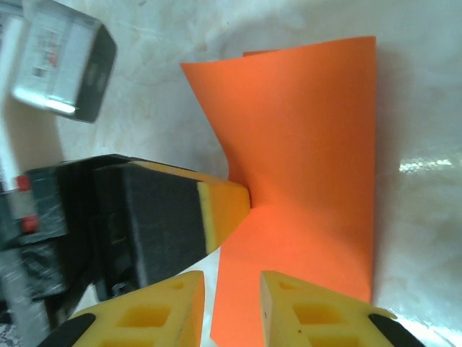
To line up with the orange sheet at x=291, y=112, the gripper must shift right.
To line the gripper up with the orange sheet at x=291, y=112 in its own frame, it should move 0.027 metres right and 0.042 metres up.
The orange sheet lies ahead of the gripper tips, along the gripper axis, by 0.062 metres.
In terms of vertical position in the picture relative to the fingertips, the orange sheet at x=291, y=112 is further up.
